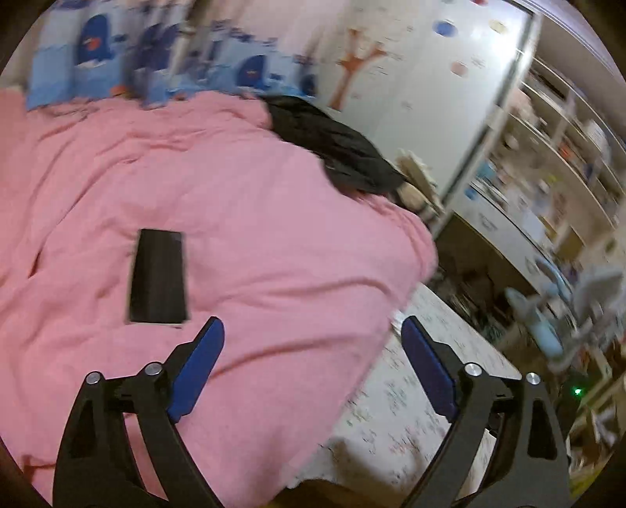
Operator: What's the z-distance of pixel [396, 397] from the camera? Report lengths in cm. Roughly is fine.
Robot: 27 cm or so.
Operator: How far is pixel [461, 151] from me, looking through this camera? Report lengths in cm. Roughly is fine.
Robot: 102 cm, roughly.
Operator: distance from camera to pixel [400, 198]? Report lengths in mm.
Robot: 816 mm from the camera.
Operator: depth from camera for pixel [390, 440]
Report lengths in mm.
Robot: Roughly 212 mm from the viewpoint.
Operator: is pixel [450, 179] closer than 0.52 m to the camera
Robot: No
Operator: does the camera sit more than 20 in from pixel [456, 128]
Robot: Yes
